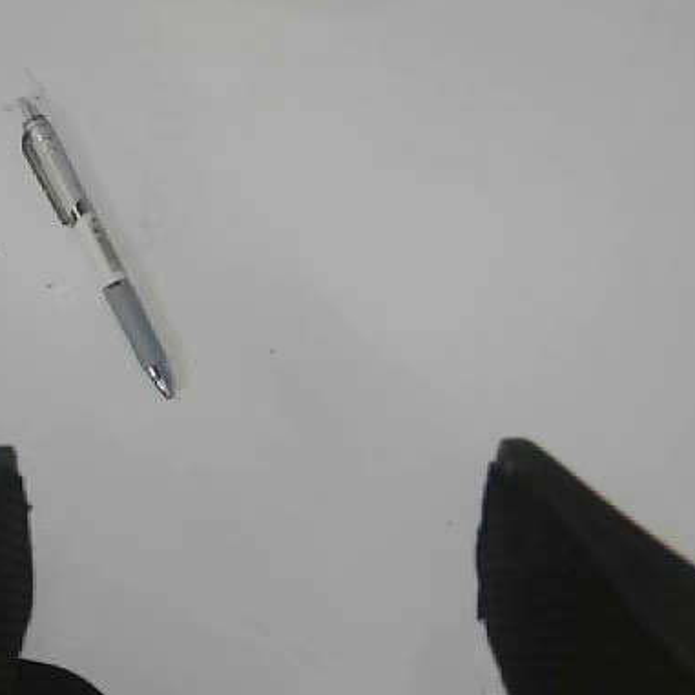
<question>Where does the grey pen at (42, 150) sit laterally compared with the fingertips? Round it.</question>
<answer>Left 9 centimeters</answer>
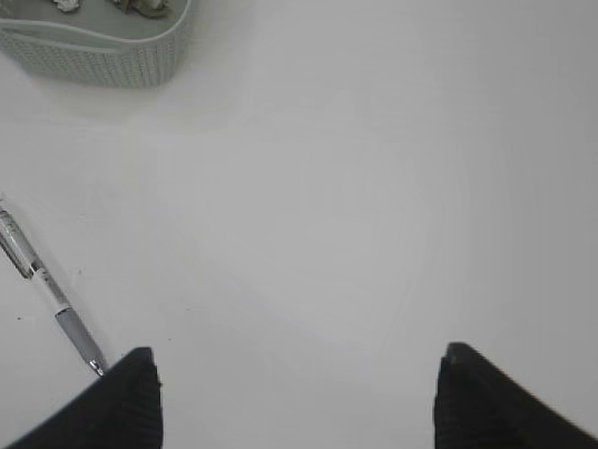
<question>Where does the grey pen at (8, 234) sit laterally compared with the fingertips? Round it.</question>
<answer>Left 20 centimeters</answer>
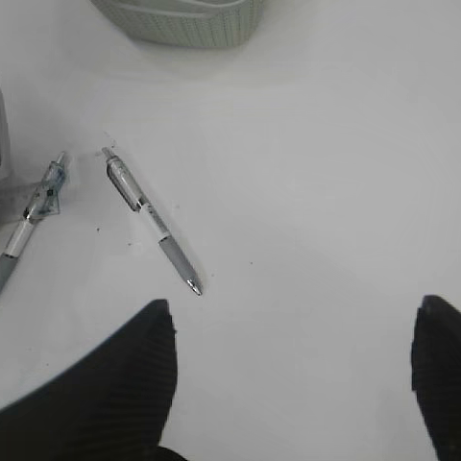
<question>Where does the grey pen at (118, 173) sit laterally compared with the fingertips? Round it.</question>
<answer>Left 14 centimeters</answer>
